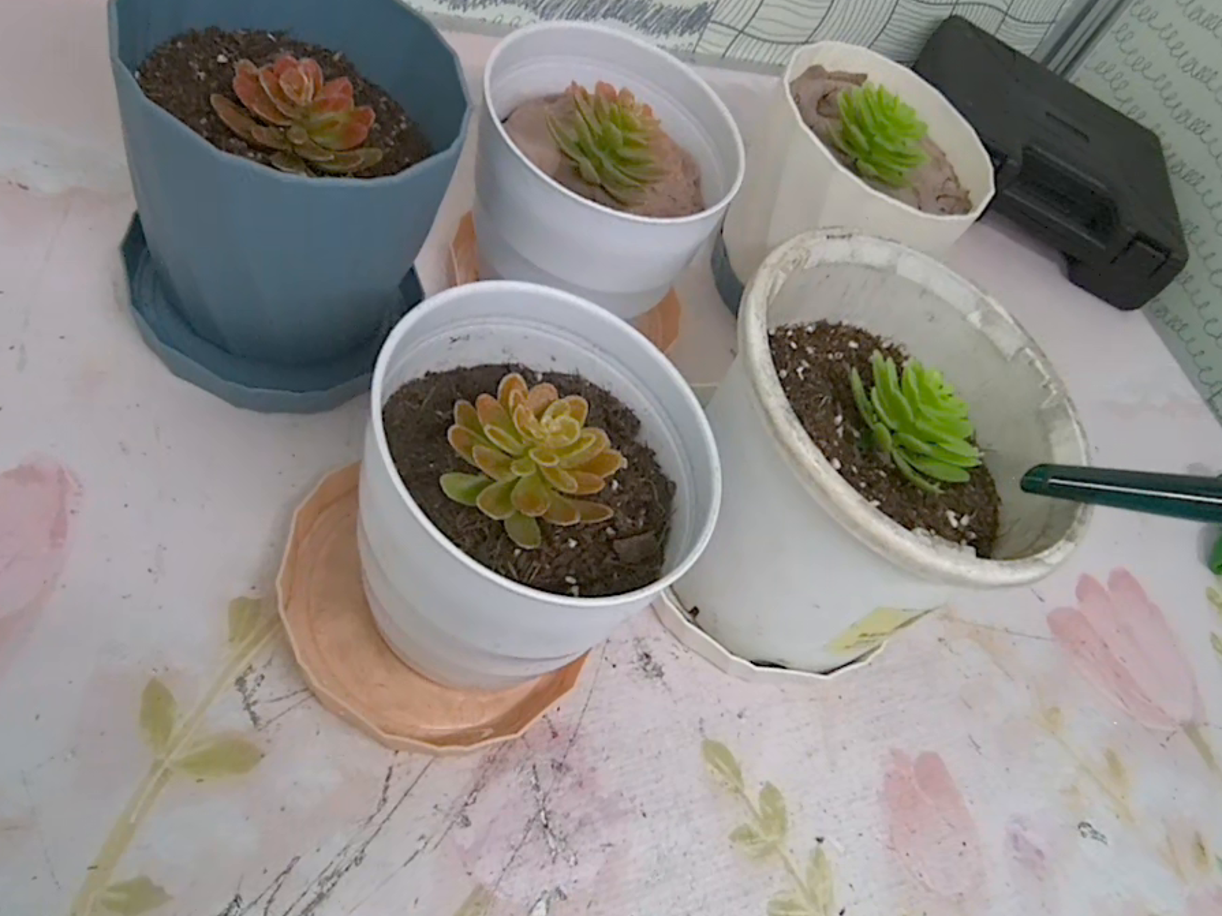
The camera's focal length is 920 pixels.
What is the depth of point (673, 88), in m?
0.476
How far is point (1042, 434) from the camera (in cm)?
41.6
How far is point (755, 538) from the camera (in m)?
0.377
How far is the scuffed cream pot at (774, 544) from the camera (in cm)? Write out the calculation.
Actual size ≈ 15.8 cm
Edge pixels: (714, 436), (1087, 510)
Size in the image = sqrt((1087 - 714)^2 + (510 - 436)^2) = 380 px
Distance = focal length * actual size / size in the image = 920 * 15.8 / 380 = 38.3 cm
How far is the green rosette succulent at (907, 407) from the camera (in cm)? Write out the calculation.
Actual size ≈ 6.5 cm
Edge pixels: (870, 361), (966, 480)
Size in the image = sqrt((966 - 870)^2 + (480 - 361)^2) = 153 px
Distance = focal length * actual size / size in the image = 920 * 6.5 / 153 = 39.1 cm
